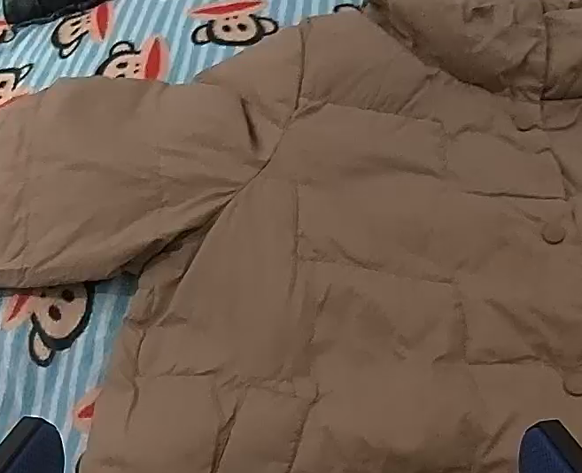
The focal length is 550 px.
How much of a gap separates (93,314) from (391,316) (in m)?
0.186

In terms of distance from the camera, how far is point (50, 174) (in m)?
0.351

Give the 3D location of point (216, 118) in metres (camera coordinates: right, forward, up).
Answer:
(-0.050, 0.361, 0.080)

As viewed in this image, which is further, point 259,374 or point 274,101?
point 274,101

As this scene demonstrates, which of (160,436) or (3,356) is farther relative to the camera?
(3,356)

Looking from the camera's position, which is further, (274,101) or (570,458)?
(274,101)

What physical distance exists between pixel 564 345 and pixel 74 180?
1.068 ft

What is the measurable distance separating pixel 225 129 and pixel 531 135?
0.221m

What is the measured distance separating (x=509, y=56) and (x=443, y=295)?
0.667 ft

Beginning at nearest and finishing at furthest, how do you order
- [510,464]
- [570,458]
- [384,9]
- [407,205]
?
[570,458]
[510,464]
[407,205]
[384,9]

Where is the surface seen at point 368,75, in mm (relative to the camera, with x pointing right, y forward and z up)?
(55, 376, 115)

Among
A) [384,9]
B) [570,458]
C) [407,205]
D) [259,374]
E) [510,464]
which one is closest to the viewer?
[570,458]

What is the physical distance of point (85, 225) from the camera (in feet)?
1.091

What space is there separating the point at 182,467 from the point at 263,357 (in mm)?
74

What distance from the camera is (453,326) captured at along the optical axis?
0.293 metres

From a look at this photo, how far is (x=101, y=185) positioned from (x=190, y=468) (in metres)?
0.189

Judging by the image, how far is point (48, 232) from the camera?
1.097 ft

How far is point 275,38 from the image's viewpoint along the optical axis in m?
0.403

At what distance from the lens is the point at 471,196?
1.118 ft

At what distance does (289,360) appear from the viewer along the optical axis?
0.288 meters

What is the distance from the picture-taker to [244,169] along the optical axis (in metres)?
0.345

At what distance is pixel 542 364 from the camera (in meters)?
0.280

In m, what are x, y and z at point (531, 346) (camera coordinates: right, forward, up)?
(0.136, 0.285, -0.061)
